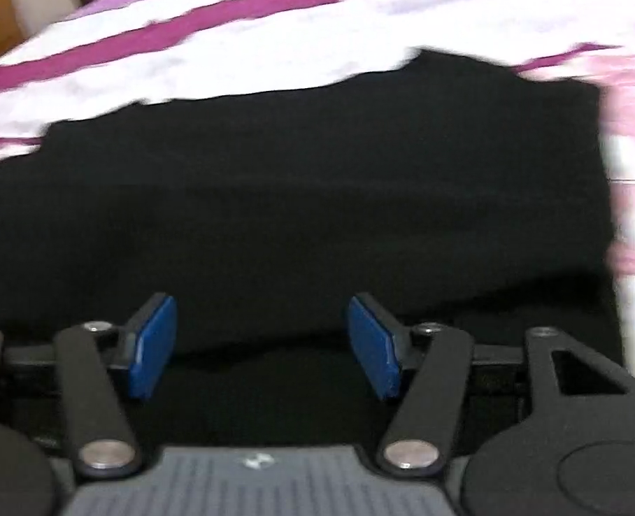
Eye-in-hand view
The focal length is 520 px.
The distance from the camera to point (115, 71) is 55.0 cm.
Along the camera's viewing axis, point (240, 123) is 37.5 cm out.
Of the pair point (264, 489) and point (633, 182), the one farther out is point (633, 182).
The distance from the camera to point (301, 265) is 24.4 cm.
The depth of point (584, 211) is 22.1 cm.
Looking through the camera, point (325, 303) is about 22.2 cm away.
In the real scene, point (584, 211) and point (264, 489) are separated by 21.6 cm, point to point.
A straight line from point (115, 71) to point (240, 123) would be 27.7 cm long.
